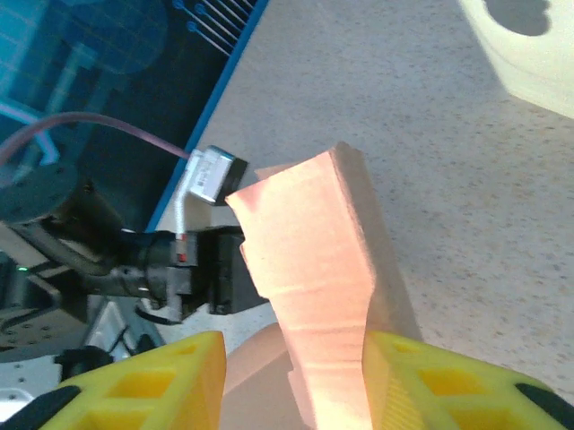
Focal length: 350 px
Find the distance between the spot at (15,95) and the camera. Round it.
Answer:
Approx. 22 inches
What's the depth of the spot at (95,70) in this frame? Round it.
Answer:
Approx. 24 inches
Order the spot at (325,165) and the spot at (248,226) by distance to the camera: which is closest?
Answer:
The spot at (325,165)
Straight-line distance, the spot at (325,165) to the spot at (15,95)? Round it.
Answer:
Approx. 27 inches
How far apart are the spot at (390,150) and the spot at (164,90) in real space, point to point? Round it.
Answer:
Approx. 20 inches
